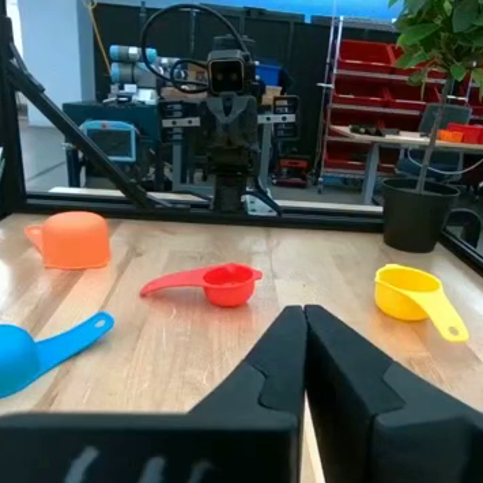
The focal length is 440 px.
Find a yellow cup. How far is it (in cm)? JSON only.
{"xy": [411, 300], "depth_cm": 45.3}
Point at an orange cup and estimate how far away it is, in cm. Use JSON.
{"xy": [70, 240], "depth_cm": 51.9}
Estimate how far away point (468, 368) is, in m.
0.40
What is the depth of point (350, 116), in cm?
419.8
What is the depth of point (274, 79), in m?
3.01
